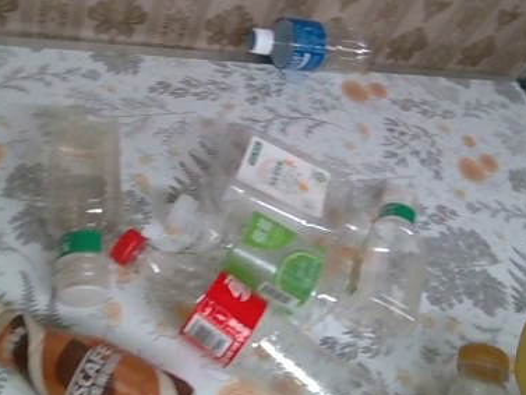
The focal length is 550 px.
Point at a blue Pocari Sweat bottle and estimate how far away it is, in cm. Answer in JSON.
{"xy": [296, 43], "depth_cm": 65.6}
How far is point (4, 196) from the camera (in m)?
0.470
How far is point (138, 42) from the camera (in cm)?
66.6
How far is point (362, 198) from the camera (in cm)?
60.7
